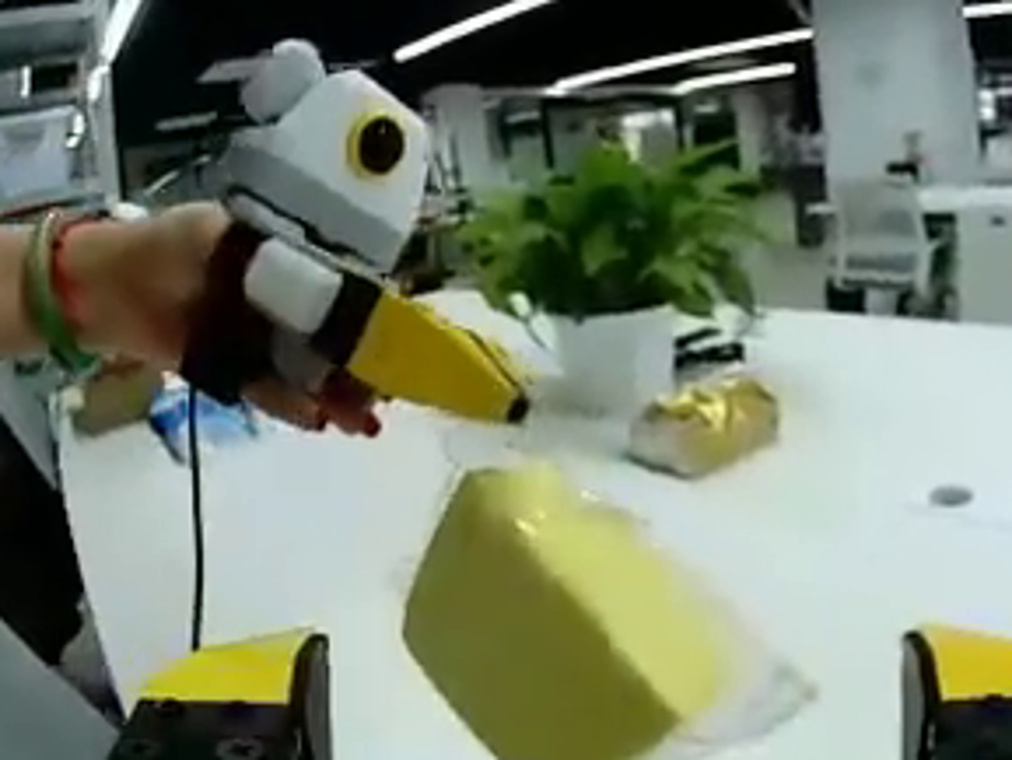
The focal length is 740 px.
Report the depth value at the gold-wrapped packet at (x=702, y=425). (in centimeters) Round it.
around 70 centimeters
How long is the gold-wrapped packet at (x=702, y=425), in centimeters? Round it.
around 16 centimeters
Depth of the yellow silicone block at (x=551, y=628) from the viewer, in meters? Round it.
around 0.17 meters
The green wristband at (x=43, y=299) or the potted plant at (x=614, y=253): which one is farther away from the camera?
the potted plant
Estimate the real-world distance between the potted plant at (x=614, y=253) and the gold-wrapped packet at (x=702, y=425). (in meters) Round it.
around 0.22 meters
